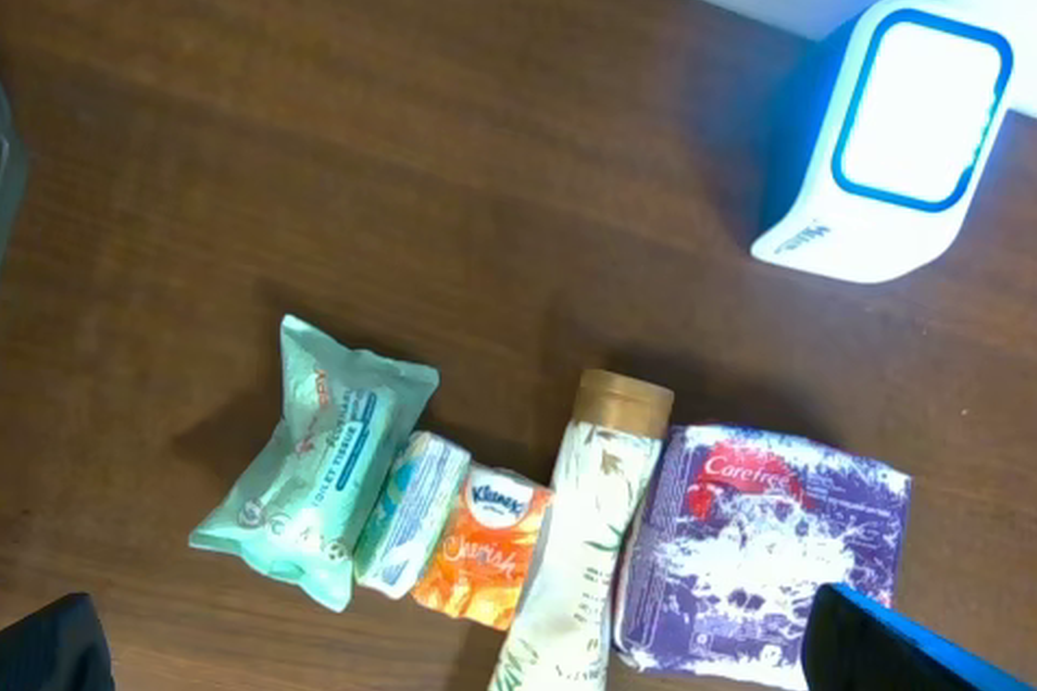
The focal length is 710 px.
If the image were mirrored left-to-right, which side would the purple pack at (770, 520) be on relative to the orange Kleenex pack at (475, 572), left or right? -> left
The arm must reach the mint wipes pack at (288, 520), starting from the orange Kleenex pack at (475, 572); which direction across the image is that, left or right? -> left
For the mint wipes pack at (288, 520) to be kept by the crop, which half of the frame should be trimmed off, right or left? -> right
